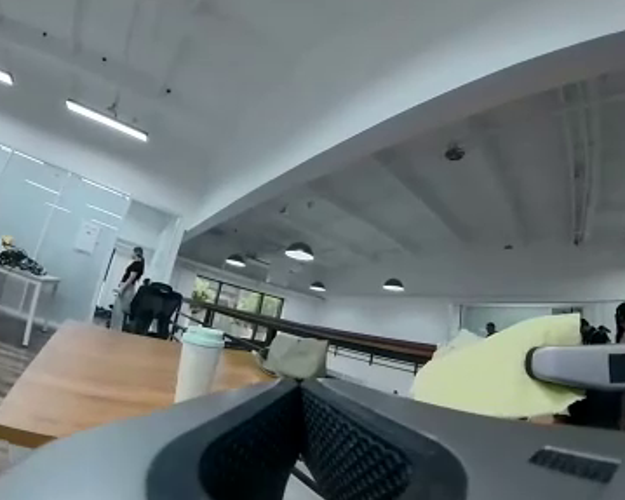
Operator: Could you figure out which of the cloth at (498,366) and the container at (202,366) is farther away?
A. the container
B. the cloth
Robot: A
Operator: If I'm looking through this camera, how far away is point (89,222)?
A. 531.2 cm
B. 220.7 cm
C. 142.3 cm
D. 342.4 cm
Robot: D
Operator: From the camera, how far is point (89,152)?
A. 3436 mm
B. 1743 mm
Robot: A
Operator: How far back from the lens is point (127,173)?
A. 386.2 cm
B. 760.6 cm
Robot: A
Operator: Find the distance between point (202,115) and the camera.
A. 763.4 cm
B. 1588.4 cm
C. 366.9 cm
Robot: C
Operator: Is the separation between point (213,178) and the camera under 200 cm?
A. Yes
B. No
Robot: B
